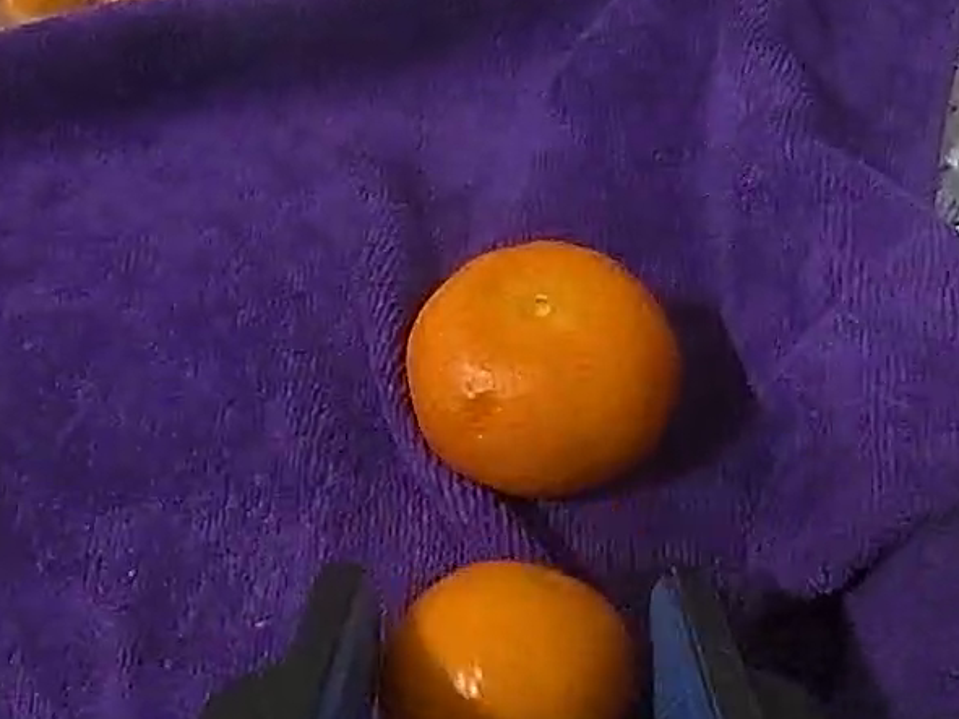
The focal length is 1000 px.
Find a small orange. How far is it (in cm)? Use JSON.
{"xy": [544, 370], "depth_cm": 14.0}
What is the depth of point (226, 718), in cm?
8.5
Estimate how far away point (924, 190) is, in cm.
19.0
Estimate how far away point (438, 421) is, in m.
0.147
